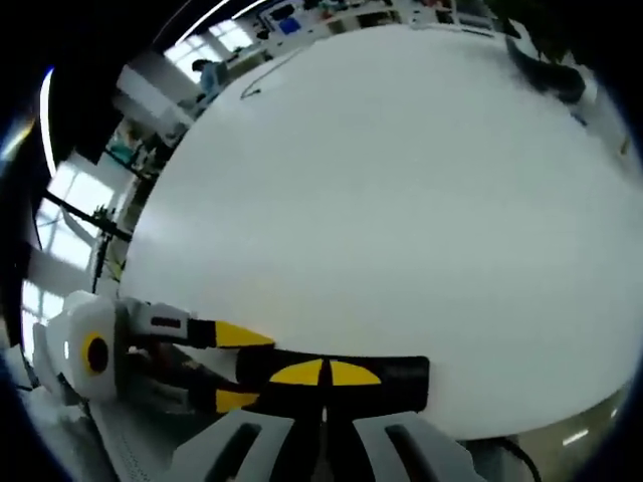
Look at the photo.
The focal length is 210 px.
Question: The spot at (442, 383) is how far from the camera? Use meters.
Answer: 0.106 m

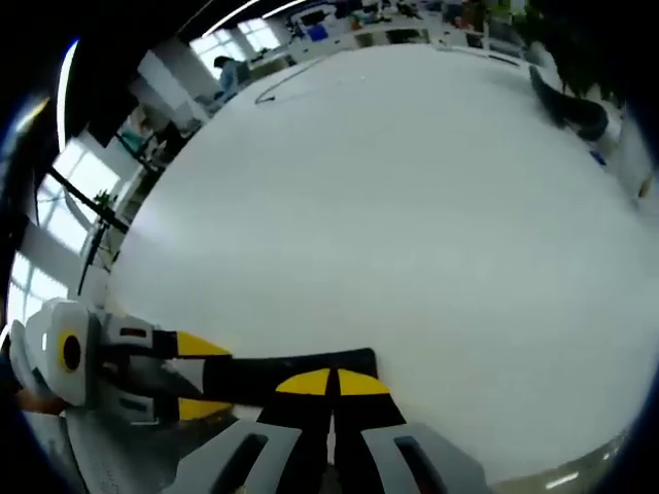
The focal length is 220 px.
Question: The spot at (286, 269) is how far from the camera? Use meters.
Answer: 0.187 m

